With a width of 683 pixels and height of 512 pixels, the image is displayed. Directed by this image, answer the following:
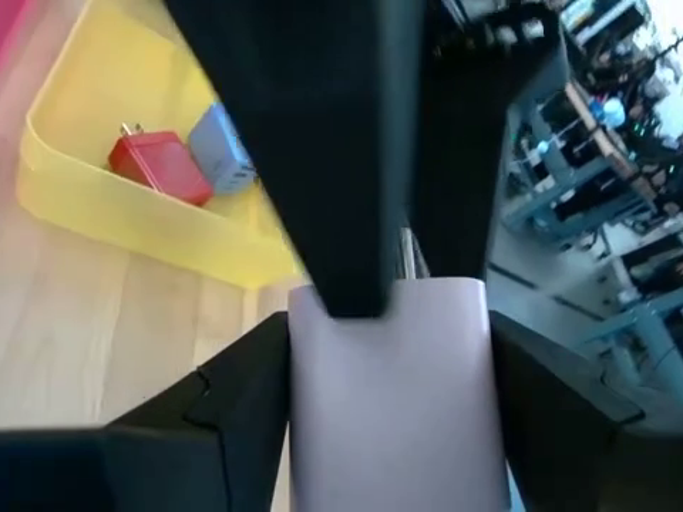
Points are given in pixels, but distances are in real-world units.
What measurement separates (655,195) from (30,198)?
3710 millimetres

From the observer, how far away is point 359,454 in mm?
82

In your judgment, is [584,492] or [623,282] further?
[623,282]

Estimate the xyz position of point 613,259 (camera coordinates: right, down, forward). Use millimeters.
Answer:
(2581, 34, 4311)

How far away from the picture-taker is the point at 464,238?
5.11 inches

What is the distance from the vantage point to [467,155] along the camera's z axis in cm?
13.3

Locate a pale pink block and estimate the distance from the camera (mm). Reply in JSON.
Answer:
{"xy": [393, 384], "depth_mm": 85}

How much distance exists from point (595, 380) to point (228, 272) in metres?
0.28

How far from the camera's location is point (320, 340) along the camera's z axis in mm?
88

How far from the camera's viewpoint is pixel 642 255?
3.92m

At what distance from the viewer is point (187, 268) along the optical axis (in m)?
0.32

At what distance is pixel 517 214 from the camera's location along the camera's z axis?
315.4 cm

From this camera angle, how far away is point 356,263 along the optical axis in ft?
0.25

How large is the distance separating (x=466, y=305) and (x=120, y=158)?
0.28m

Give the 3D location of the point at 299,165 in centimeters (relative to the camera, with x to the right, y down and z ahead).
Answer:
(-0.7, -1.4, 7.2)

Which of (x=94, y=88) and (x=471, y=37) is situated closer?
(x=471, y=37)

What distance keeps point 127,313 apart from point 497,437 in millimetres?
245

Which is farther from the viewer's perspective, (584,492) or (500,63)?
(500,63)
